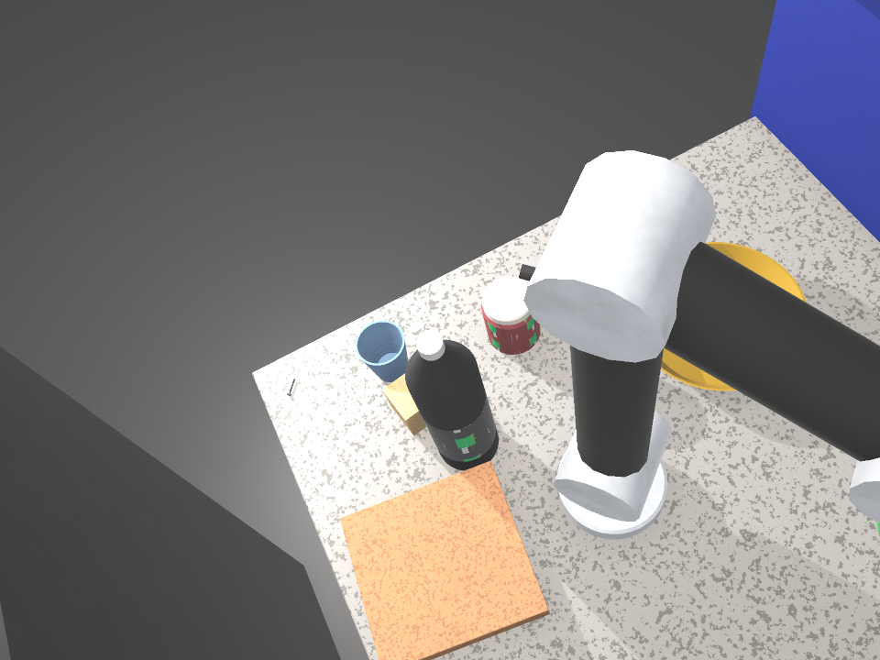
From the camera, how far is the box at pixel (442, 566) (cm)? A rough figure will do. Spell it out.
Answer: one hundred eight centimetres
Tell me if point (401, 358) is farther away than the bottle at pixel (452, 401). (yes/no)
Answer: yes
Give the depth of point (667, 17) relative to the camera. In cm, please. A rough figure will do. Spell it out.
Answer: two hundred seventy-six centimetres
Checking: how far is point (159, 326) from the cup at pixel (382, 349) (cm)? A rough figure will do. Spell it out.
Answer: one hundred forty-seven centimetres
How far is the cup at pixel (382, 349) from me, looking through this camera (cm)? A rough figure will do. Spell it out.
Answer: one hundred twenty-six centimetres
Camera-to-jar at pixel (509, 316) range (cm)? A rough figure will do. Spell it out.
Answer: one hundred fifteen centimetres
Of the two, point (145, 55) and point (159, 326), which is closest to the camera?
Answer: point (159, 326)
